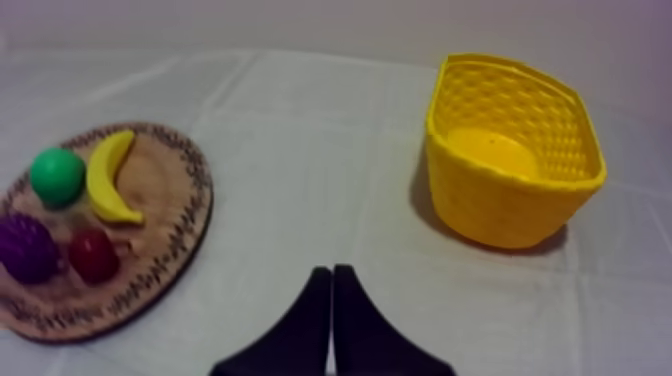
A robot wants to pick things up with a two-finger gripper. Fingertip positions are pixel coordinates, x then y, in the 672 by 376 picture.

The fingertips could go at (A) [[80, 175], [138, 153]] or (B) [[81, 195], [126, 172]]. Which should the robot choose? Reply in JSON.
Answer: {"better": "B", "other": "blocked"}

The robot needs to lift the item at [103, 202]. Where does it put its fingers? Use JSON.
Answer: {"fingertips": [[85, 188], [123, 175]]}

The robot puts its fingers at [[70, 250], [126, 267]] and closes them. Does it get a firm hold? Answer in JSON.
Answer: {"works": true}

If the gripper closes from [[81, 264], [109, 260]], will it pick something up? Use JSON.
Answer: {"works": false, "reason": "too_narrow"}

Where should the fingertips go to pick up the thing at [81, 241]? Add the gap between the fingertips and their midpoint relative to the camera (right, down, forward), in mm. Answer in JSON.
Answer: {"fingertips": [[62, 263], [131, 260]], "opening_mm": 79, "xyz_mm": [-230, 67, 297]}

